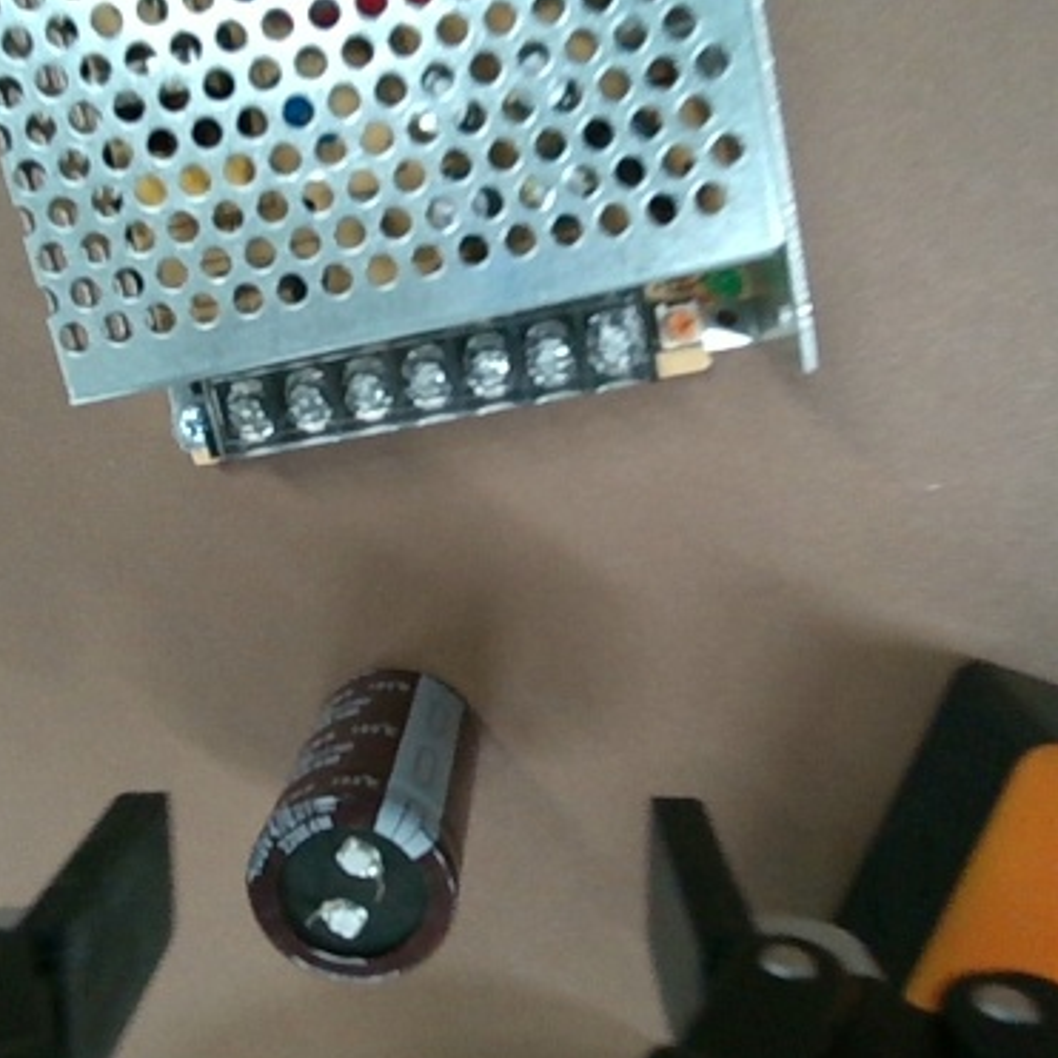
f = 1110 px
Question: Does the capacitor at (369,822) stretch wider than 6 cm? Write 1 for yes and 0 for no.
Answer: 0

